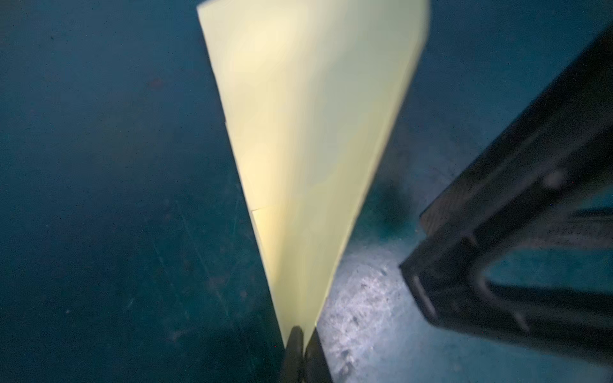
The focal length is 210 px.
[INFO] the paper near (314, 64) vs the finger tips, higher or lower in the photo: Higher
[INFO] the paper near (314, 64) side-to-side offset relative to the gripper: Right: 0.7 centimeters
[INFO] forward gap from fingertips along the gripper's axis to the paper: 8.1 centimeters
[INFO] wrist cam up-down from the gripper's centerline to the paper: Up: 9.7 centimeters
